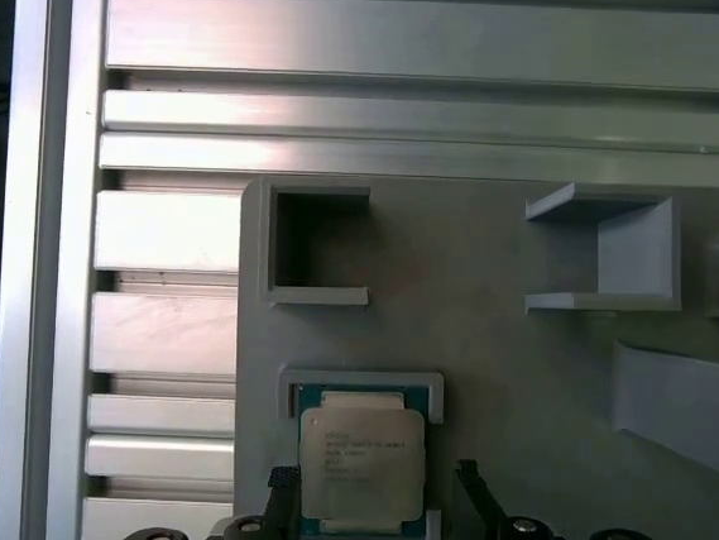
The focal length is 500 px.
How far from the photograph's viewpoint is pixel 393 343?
0.19 metres

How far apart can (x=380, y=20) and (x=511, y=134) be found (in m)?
0.07

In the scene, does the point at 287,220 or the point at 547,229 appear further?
the point at 547,229

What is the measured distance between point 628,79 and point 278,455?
0.20 m

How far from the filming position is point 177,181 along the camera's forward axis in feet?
0.65

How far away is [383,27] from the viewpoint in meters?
0.20

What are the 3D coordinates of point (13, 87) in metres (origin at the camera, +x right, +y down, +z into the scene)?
(-0.137, -0.072, 0.194)

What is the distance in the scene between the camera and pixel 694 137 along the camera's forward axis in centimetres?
20.1

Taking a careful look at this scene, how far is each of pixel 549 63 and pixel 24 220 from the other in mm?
215

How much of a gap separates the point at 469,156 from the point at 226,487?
0.16 metres

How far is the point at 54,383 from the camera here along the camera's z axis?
190 mm

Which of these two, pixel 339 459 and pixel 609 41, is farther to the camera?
pixel 609 41

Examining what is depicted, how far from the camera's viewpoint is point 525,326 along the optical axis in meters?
0.19

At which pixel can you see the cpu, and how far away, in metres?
(360, 471), 0.170 metres

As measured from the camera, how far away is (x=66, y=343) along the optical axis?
0.19 metres

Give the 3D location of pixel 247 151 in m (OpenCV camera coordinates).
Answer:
(-0.044, -0.046, 0.197)

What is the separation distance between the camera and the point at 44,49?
19.5 cm
